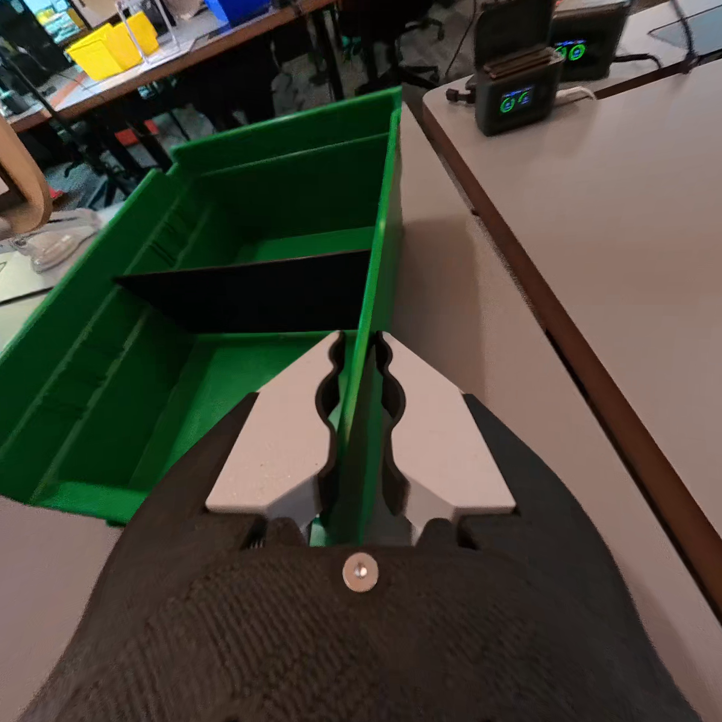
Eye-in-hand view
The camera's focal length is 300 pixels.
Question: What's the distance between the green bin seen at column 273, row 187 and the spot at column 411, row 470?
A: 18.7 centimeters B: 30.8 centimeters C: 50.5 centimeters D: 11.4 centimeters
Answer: B

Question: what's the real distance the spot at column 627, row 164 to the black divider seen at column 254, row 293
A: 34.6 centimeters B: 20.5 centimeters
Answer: A

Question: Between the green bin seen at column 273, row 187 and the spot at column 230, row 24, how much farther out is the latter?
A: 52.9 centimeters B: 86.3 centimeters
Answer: B

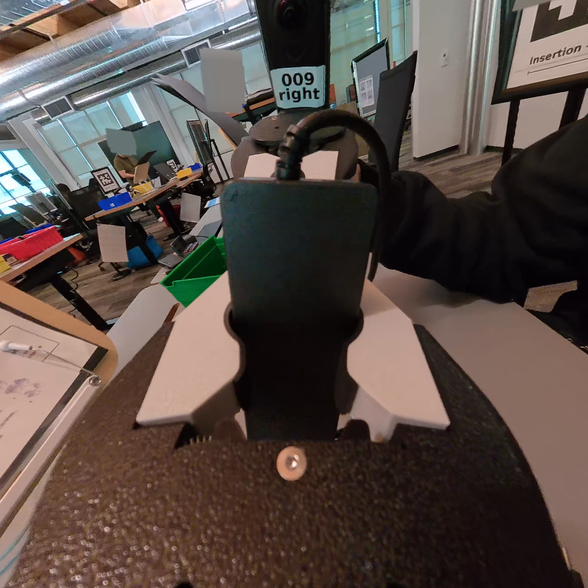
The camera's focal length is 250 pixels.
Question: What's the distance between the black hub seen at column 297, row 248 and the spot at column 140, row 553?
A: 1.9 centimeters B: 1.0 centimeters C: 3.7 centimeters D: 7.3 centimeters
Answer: D

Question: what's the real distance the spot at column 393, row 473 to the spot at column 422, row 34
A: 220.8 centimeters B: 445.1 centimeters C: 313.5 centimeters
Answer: B

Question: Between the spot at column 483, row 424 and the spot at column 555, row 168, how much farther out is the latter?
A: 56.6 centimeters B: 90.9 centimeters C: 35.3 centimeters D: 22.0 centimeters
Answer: D

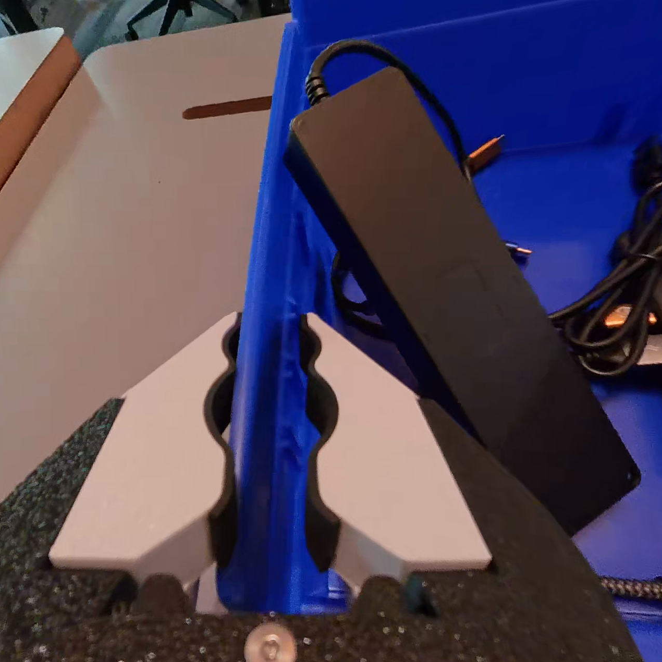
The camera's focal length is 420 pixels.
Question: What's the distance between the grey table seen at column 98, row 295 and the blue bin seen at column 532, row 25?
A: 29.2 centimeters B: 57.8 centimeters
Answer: A

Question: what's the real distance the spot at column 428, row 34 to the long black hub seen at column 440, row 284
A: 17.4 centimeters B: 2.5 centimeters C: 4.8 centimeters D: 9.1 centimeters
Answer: A

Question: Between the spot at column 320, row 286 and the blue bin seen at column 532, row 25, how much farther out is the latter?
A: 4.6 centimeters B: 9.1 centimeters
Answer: A

